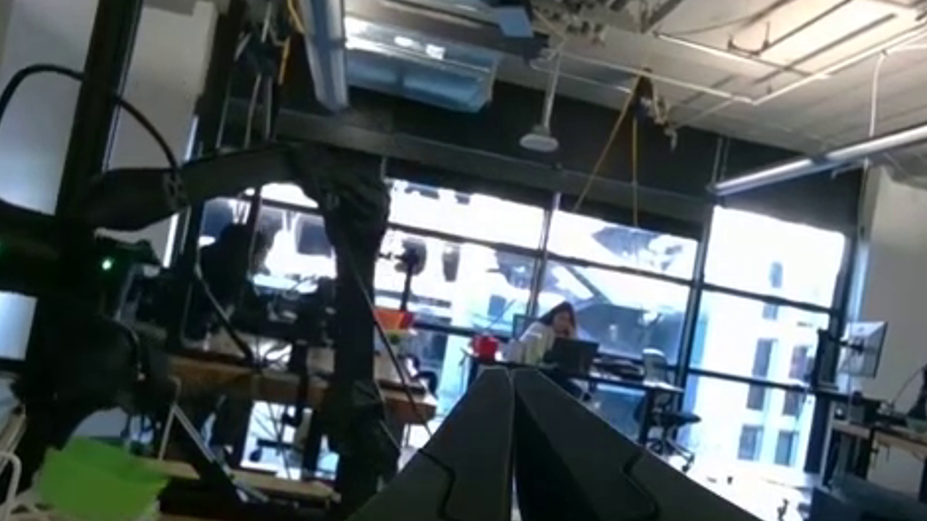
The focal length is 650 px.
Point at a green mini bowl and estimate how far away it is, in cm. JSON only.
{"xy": [97, 484], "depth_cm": 61.4}
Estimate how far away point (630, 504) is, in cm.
6.3
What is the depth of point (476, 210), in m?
4.734
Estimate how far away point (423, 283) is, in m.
4.659
